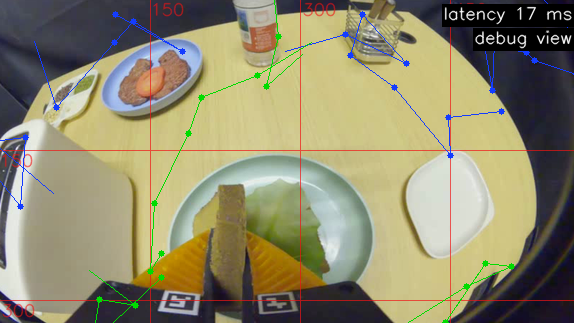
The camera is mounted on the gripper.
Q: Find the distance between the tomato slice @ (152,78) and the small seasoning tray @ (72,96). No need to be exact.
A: 23 centimetres.
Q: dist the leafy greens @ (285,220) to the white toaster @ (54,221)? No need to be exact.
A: 20 centimetres.
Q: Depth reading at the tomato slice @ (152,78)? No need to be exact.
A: 32 centimetres.
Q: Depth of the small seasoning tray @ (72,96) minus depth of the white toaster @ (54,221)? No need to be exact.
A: 22 centimetres.
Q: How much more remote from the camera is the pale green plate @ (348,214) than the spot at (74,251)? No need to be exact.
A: 13 centimetres.
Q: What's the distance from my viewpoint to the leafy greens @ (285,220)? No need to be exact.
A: 22 centimetres.
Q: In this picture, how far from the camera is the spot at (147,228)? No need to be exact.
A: 23 centimetres.
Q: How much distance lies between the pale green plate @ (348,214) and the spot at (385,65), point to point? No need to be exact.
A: 32 centimetres.
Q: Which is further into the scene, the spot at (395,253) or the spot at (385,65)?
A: The spot at (385,65).
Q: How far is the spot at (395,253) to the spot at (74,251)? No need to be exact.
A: 31 centimetres.
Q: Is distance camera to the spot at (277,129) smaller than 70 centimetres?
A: Yes.
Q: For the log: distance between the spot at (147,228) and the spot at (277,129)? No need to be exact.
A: 22 centimetres.
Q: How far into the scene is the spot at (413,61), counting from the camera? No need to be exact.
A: 39 centimetres.
